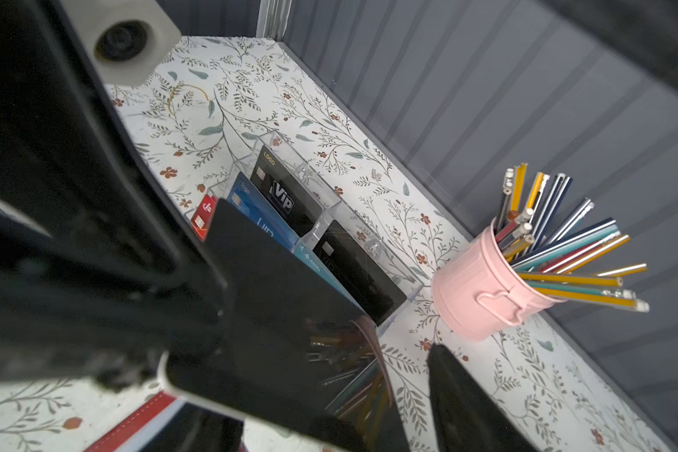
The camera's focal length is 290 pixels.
How far do I shift left or right to line up with the black card at 352,265? Give it in m. Reply in plain English.
=> The lateral offset of the black card at 352,265 from the gripper fingertips is 0.012 m to the right.
tcp to the black card at 352,265 along the approach axis, how far
Give it in m. Reply in plain English.
=> Only counting the approach direction, the black card at 352,265 is forward of the fingertip plane by 0.139 m.
How far forward along the approach axis does the pink metal pencil cup sit relative to the gripper's fingertips? Give it in m. Reply in plain English.
=> To be level with the pink metal pencil cup, the gripper must still advance 0.157 m.
